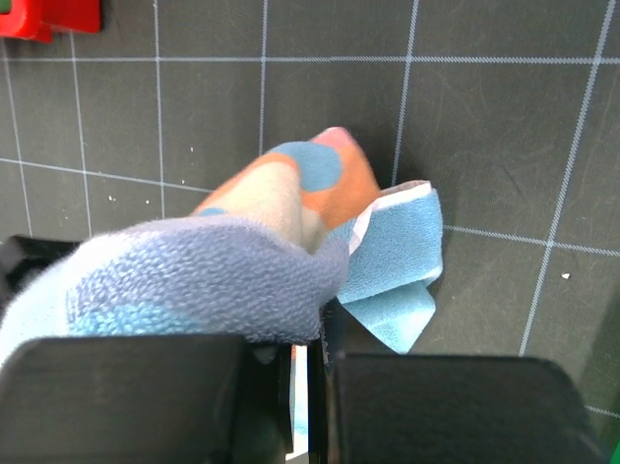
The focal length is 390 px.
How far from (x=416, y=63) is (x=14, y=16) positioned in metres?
0.287

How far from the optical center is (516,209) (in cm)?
24.9

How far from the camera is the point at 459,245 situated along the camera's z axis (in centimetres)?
26.8

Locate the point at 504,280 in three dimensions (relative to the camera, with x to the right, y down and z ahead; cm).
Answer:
(13.3, 3.3, 26.2)

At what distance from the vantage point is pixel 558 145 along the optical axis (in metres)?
0.231

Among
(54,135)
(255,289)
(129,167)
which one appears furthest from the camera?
(54,135)

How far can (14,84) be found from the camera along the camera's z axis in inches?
16.04

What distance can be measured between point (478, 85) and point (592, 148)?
0.076 m

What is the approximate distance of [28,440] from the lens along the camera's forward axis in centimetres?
2.9

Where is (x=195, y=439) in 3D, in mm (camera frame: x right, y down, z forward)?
(-9, 16, 29)

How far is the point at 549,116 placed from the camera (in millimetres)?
230

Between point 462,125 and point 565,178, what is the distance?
7.0 centimetres

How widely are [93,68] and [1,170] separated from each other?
0.203 metres

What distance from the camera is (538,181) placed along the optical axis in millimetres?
240

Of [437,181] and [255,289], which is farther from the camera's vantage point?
[437,181]

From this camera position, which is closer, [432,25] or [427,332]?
[432,25]

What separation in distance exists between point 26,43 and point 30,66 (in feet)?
0.069

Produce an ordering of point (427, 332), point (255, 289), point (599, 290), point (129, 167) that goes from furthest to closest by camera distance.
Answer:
point (129, 167), point (427, 332), point (599, 290), point (255, 289)

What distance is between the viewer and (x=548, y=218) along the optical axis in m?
0.242

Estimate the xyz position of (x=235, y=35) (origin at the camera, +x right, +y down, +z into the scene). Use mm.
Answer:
(-58, -152, 297)

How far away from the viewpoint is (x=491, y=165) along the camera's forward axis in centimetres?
24.8

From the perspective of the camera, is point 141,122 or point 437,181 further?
point 141,122

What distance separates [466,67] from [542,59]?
42 millimetres
